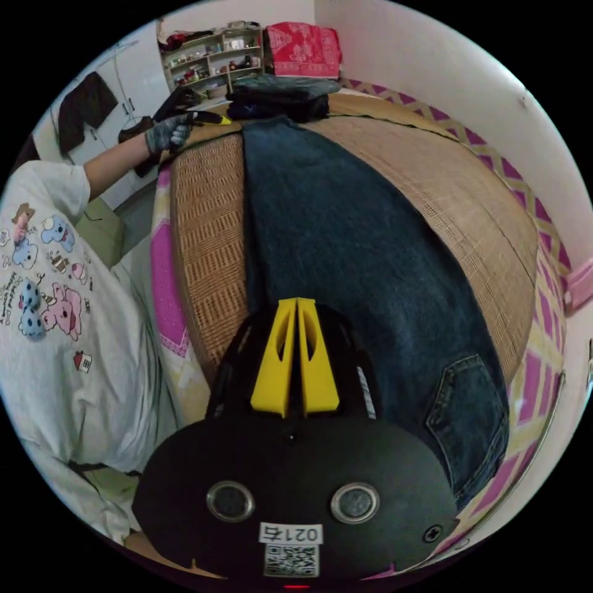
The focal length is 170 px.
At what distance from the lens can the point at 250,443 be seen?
0.04 m

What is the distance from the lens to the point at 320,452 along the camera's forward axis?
39 mm

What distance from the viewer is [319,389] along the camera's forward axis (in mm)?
63

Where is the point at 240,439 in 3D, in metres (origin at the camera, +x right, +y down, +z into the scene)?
(-0.018, 0.043, 0.042)

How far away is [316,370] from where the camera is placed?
71mm

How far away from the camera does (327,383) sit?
65 mm

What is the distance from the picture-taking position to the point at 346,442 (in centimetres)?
4.1

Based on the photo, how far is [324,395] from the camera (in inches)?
2.41

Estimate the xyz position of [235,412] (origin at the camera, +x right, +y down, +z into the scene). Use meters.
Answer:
(-0.023, 0.042, 0.054)

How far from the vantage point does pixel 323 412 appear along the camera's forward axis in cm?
5.7

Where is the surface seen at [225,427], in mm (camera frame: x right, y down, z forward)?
(-23, 41, 44)

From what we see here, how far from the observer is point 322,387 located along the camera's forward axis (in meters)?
0.06
